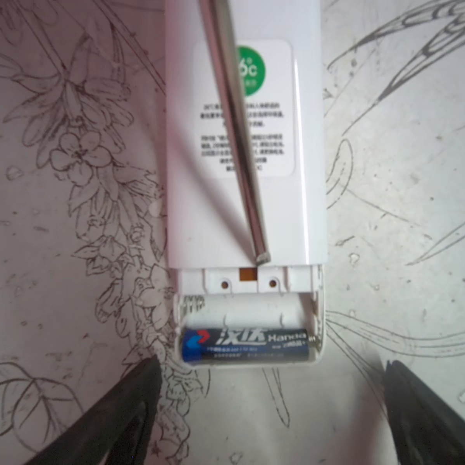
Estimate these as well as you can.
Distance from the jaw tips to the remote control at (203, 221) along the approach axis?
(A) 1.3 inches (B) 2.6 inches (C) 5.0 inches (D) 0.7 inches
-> (D) 0.7 inches
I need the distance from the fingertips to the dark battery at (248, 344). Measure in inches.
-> 0.6 inches
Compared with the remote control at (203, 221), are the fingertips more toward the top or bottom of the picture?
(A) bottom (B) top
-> (A) bottom
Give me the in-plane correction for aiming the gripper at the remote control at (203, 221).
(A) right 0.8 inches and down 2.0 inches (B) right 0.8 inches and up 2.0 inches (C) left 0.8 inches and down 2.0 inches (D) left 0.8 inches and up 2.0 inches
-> (D) left 0.8 inches and up 2.0 inches
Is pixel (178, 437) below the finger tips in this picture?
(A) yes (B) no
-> (A) yes
